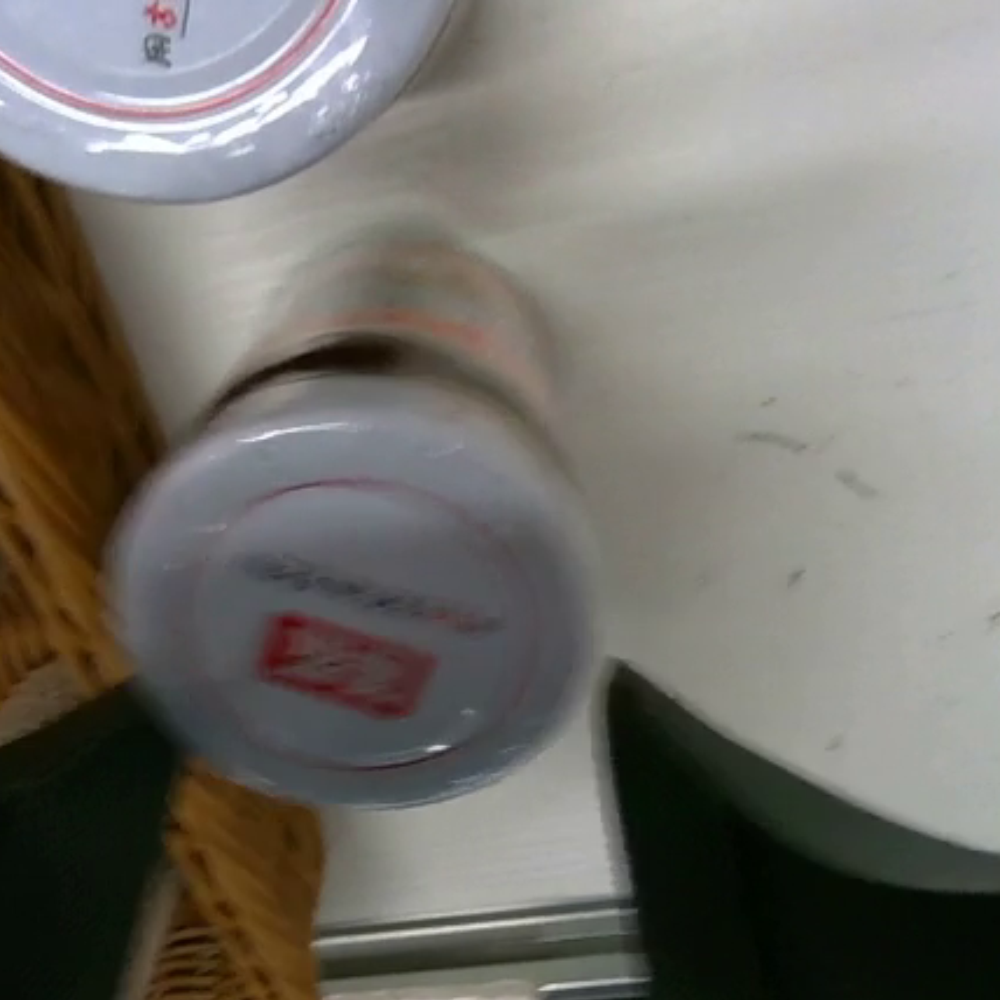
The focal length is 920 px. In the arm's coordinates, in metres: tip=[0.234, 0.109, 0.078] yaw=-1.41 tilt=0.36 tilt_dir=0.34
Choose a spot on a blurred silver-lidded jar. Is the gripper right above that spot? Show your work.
Blurred silver-lidded jar: at (358, 610)
Going straight down, the gripper lands at: (394, 676)
Offset right in the image: about 0.000 m
Offset up in the image: about 0.028 m
Image right, in the arm's axes = (cos(yaw), sin(yaw)) = (cos(-1.41), sin(-1.41)) = (0.160, -0.987)
Image up, in the arm's axes = (-sin(yaw), cos(yaw)) = (0.987, 0.160)
Move = offset right * image right + offset up * image up = 0.000 * (0.160, -0.987) + 0.028 * (0.987, 0.160) = (0.028, 0.004) m
New position = tip + move = (0.234, 0.109) + (0.028, 0.004) = (0.262, 0.113) m
Length of the move = sqrt(0.028^2 + 0.004^2) = 0.028 m
Lined up (within 0.02 m)? 0.028 >= 0.02, so no
